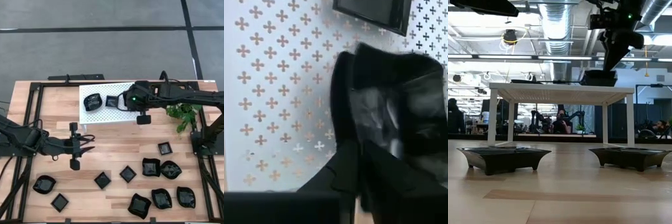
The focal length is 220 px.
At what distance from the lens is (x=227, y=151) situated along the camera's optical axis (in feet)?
0.432

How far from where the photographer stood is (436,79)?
5.72 inches

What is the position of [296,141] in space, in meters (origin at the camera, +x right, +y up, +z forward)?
(-0.027, -0.020, 0.149)

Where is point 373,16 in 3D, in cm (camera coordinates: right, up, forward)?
(2.8, 7.1, 15.9)

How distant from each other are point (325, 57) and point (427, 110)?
0.079 m

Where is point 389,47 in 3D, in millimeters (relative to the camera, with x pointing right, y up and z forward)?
(44, 53, 177)

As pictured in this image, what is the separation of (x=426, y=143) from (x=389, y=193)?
86 millimetres

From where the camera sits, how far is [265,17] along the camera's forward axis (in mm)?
135

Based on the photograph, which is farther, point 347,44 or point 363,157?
point 347,44

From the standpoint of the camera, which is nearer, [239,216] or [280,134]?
[239,216]

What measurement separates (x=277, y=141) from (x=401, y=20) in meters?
0.127

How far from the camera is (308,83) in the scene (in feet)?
0.491

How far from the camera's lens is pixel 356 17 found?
15.2 cm

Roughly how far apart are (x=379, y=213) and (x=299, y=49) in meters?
0.112

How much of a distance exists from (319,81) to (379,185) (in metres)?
0.094

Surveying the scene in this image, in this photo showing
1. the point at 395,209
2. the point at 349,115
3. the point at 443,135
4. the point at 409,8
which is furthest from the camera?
the point at 409,8

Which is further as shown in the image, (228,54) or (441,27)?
(441,27)

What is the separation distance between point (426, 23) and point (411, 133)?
111 millimetres

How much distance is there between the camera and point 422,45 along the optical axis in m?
0.192

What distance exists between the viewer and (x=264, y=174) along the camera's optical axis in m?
0.141

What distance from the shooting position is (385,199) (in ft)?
0.230

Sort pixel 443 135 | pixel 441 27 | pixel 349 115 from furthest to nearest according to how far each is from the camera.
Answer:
pixel 441 27 → pixel 443 135 → pixel 349 115

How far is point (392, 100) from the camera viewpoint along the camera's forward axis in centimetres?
13.9
